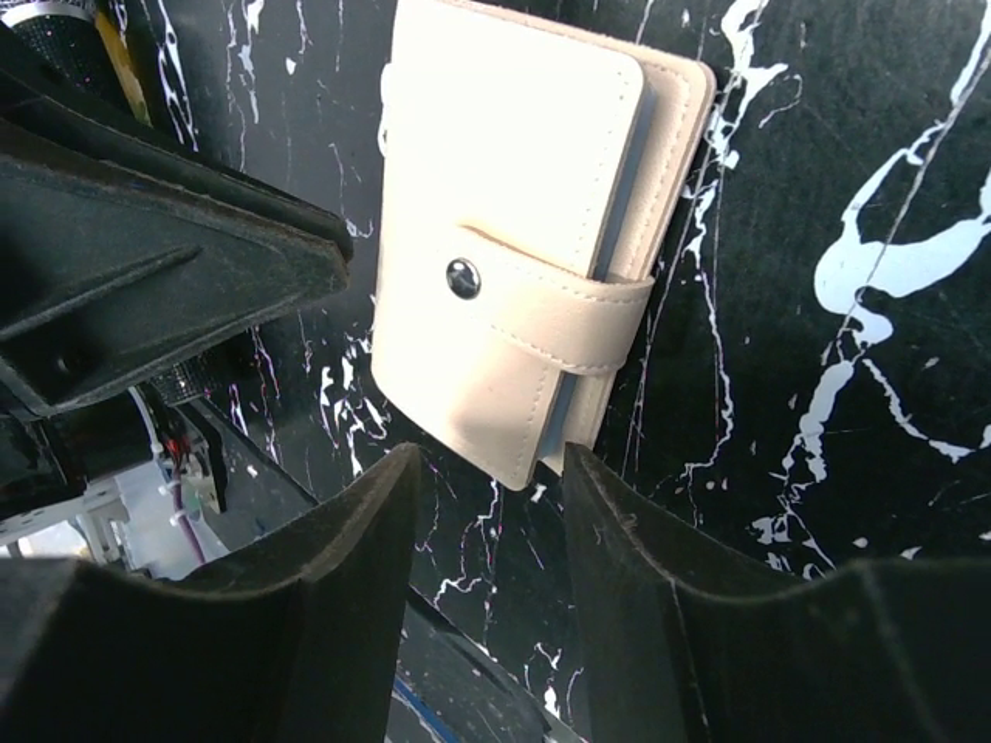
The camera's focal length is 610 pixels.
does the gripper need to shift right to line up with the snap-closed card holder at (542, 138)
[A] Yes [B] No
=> [A]
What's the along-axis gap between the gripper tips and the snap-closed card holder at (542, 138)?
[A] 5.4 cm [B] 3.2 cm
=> [B]
